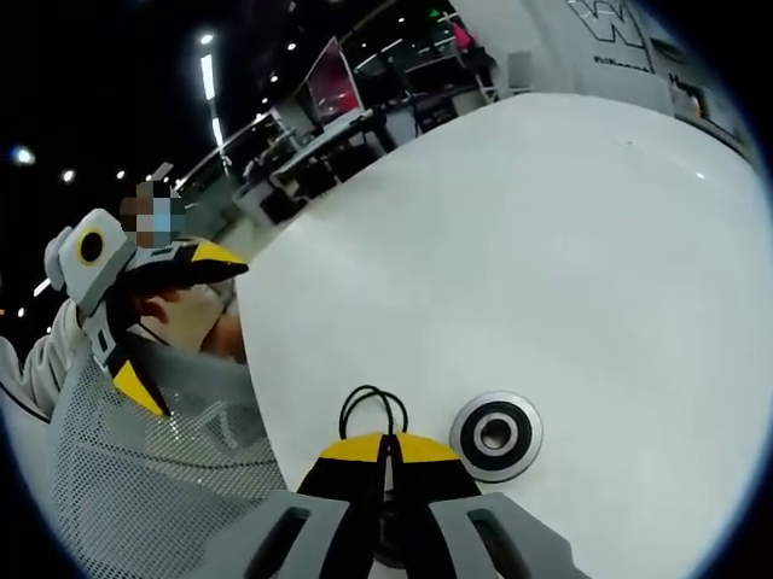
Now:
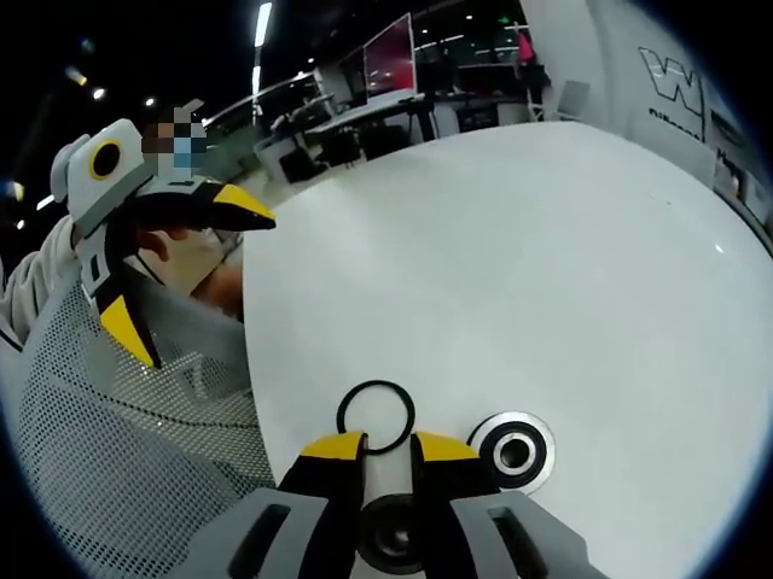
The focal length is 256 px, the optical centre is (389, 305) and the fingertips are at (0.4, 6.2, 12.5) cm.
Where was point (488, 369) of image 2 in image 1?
[466, 357]
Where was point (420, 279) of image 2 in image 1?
[395, 286]
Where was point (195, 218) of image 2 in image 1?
[181, 279]
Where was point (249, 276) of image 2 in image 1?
[245, 320]
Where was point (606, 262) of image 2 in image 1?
[575, 222]
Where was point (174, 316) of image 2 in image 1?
[181, 370]
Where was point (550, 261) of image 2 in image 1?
[516, 237]
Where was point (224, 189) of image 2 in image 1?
[198, 248]
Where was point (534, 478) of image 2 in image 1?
[521, 457]
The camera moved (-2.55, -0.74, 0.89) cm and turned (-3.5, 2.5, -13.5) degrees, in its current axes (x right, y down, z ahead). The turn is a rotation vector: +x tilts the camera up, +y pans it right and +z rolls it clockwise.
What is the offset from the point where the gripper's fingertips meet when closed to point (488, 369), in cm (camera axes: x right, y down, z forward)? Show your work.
In image 1: (466, 357)
Lens distortion: too large to triangulate
Estimated depth ≈ 13.6 cm
Right of the camera ≈ 5.7 cm
Down from the camera ≈ 3.7 cm
Offset = (right, down, depth) − fingertips = (5.7, 3.7, 13.6) − (0.4, 6.2, 12.5) = (5.3, -2.5, 1.1) cm
Is that point where the fingertips would close? no
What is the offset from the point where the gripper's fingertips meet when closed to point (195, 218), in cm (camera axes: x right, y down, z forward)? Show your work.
In image 1: (181, 279)
Lens distortion: too large to triangulate
Estimated depth ≈ 13.5 cm
Right of the camera ≈ -13.9 cm
Down from the camera ≈ -6.2 cm
Offset = (right, down, depth) − fingertips = (-13.9, -6.2, 13.5) − (0.4, 6.2, 12.5) = (-14.3, -12.4, 1.0) cm
Is that point where the fingertips would close? no
